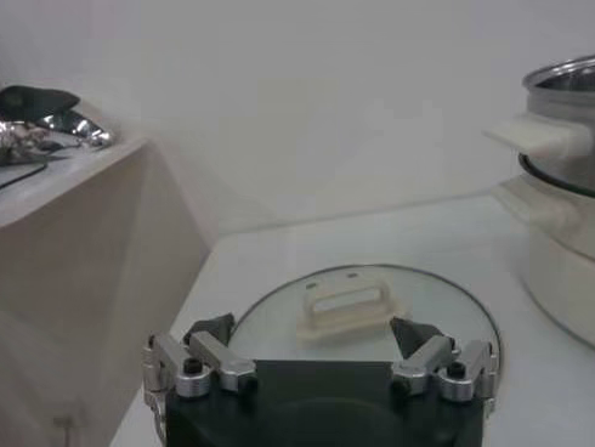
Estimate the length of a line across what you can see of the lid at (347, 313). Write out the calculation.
Actual span ≈ 27.3 cm
Opposite edges: (247, 313), (488, 313)
Span in pixels = 488 − 247 = 241 px
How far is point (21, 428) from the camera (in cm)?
99.8
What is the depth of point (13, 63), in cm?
63.9
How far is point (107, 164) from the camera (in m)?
0.56
